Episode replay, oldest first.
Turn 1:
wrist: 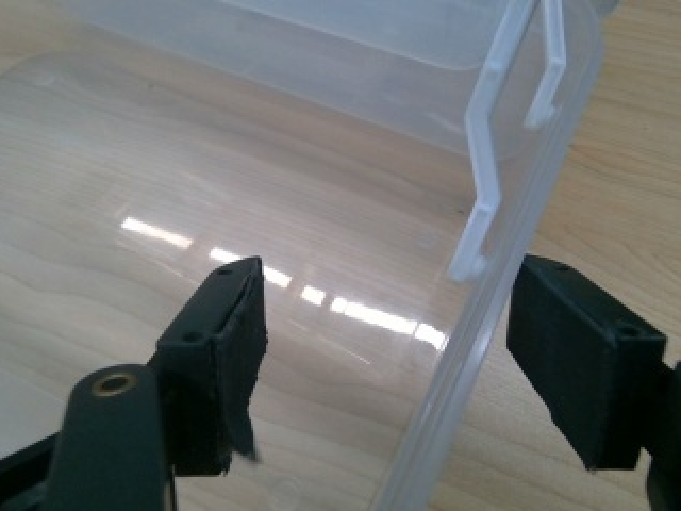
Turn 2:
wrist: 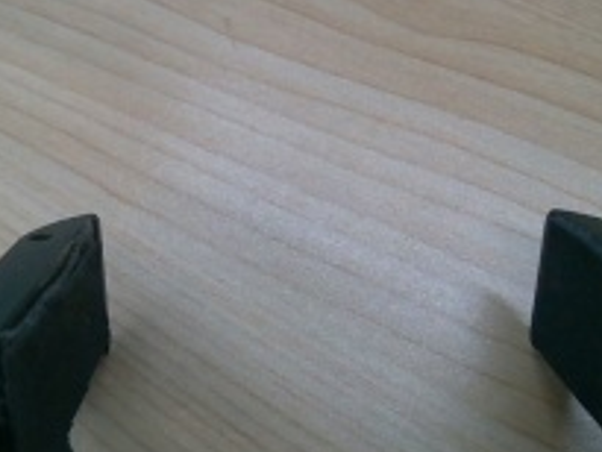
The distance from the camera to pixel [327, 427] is 10 cm.
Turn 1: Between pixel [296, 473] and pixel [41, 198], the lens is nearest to pixel [296, 473].
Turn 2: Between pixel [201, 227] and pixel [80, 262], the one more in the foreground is pixel [80, 262].
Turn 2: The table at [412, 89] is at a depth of 13 cm.
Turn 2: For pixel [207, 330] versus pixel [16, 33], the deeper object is pixel [16, 33].
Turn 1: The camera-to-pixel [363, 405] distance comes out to 18 cm.
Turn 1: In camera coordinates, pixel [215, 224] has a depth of 22 cm.
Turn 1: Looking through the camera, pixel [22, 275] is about 21 cm away.
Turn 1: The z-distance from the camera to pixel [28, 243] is 22 cm.
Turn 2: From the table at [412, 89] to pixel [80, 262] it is 8 cm.
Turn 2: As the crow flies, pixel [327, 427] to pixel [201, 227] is 4 cm.
